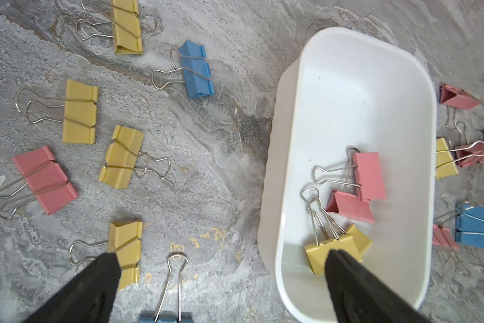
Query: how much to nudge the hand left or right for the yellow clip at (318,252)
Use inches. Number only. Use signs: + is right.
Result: 4.0
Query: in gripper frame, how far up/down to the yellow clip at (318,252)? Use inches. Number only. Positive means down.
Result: 4.8
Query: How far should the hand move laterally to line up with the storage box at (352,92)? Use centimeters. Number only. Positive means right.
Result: 16.4
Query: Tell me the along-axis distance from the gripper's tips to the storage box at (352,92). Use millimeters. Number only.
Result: 207
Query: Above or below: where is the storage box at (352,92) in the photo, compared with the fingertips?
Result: above
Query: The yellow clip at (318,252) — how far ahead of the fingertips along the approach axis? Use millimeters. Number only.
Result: 92
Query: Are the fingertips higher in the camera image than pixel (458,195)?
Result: no
